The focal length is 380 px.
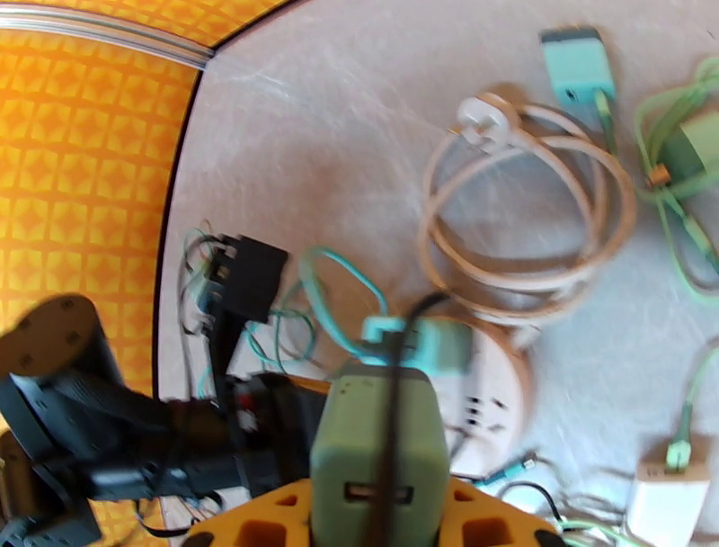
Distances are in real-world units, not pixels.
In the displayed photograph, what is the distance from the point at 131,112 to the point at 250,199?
0.34 meters

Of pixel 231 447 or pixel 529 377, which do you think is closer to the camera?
pixel 231 447

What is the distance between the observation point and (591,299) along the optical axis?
0.601 ft

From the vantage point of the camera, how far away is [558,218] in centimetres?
19.5

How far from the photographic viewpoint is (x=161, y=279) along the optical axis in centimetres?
54.1

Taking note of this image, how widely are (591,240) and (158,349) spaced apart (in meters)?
0.61

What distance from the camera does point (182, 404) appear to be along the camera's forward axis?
0.599ft

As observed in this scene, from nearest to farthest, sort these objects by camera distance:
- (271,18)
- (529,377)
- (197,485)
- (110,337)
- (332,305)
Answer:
1. (197,485)
2. (529,377)
3. (332,305)
4. (271,18)
5. (110,337)

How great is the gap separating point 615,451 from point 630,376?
0.146ft

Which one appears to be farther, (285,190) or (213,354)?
(285,190)

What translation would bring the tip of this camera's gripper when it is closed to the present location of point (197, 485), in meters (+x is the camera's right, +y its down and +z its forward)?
(-0.097, 0.053, 0.077)

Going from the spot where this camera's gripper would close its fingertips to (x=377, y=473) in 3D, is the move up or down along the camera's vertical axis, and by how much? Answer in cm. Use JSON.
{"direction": "up", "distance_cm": 1.9}

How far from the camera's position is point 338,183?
29.8 cm

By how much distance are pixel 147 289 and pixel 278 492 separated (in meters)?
0.60

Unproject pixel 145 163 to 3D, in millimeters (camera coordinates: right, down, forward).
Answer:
(-375, -215, 507)

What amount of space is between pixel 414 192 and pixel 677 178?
0.572 feet

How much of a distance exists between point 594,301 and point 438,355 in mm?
94

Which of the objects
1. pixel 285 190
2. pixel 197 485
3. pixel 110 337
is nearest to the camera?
pixel 197 485

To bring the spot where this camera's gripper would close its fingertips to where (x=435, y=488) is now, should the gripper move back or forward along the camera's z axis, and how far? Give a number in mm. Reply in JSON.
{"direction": "back", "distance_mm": 31}

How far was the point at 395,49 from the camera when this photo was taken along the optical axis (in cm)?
26.5

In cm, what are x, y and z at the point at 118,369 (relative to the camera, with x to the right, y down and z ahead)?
(-12.1, 3.6, 14.6)

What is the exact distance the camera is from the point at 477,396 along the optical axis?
21.2 cm

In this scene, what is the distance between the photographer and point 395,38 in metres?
0.27

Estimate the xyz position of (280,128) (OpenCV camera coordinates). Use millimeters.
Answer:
(-93, -168, 349)

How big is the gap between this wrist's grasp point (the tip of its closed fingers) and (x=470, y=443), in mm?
142

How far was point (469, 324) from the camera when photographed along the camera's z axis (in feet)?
0.72

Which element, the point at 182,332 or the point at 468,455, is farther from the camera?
the point at 182,332
